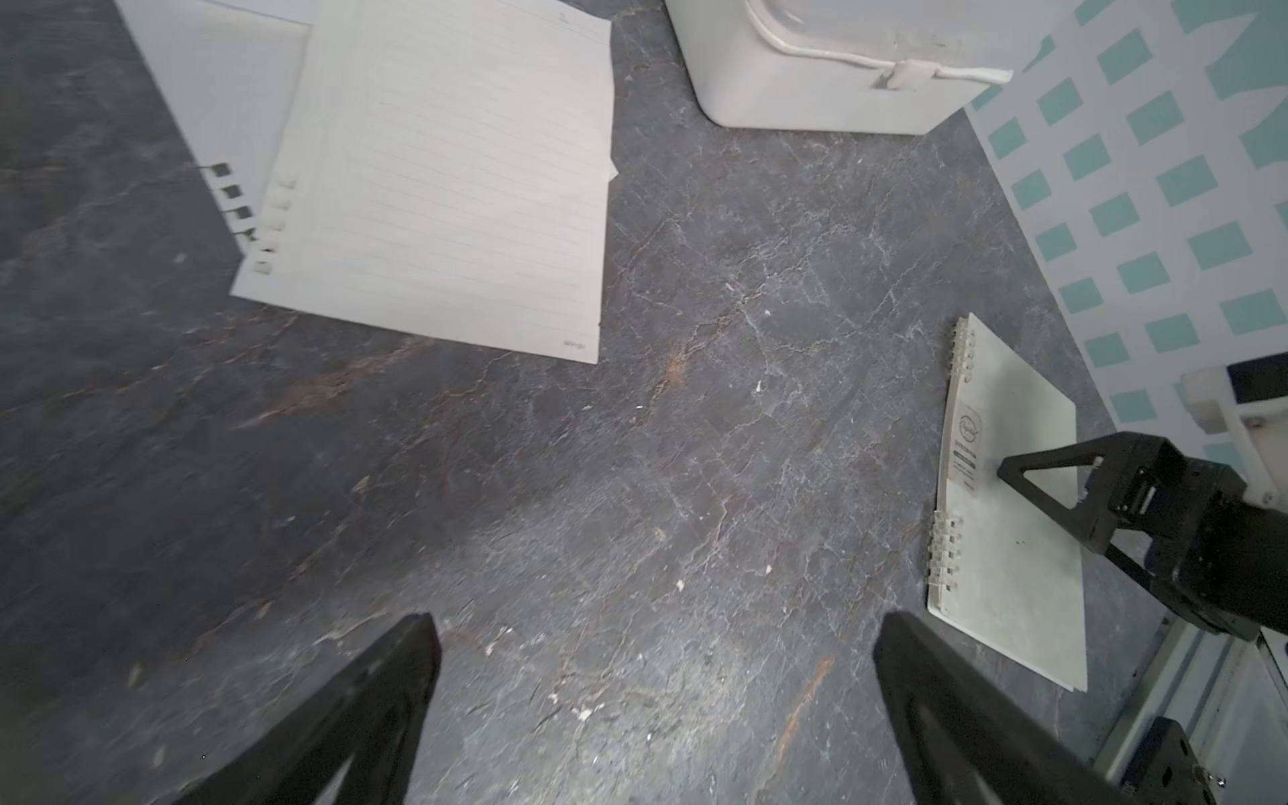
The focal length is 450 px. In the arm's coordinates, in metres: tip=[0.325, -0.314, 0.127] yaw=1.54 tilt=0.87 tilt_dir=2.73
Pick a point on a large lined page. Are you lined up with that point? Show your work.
Large lined page: at (436, 199)
Going straight down, the gripper lands at: (544, 597)
Gap right in the picture ≈ -0.065 m
Gap up in the picture ≈ 0.166 m
Picture right, in the arm's axes = (cos(yaw), sin(yaw)) = (cos(1.54), sin(1.54)) = (0.031, 1.000)
Picture up, in the arm's axes = (-sin(yaw), cos(yaw)) = (-1.000, 0.031)
Move = gap right × picture right + gap up × picture up = -0.065 × (0.031, 1.000) + 0.166 × (-1.000, 0.031) = (-0.168, -0.060) m
Target = tip + move = (0.325, -0.314) + (-0.168, -0.060) = (0.157, -0.374) m
Length of the move = √((-0.168)² + (-0.060)²) = 0.178 m
Lined up (within 0.02 m)? 0.178 ≥ 0.02, so no
